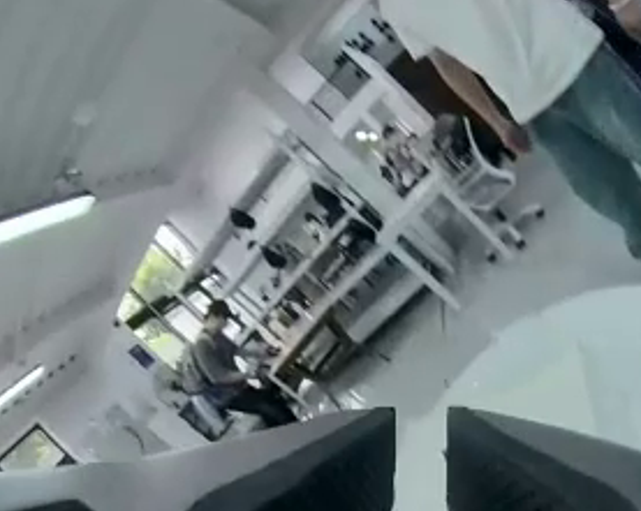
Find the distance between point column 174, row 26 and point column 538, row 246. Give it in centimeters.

Close to 296.0 centimeters.

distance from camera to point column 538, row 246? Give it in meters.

Around 1.900 meters.

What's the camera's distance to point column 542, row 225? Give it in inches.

Roughly 79.1 inches from the viewpoint.

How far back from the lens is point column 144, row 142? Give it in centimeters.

314.4 centimeters, roughly.

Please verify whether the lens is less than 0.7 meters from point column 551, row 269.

No

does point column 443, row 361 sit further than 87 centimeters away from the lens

Yes

